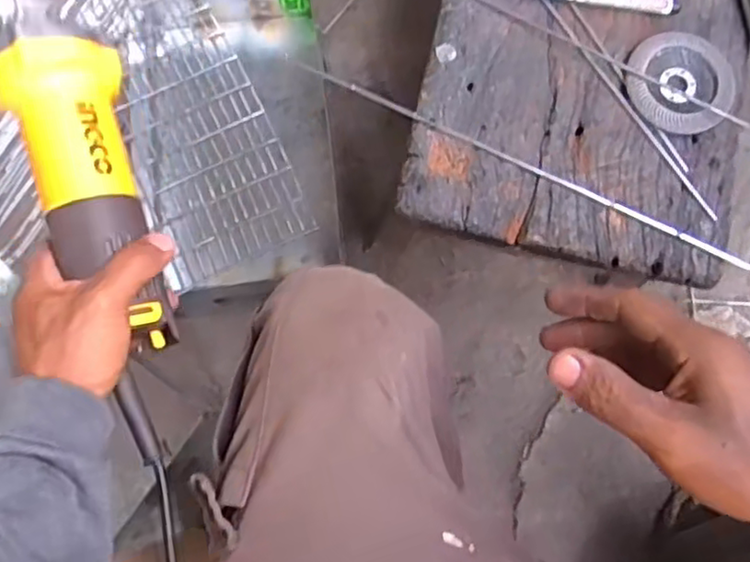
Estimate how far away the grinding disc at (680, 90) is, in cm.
50.1
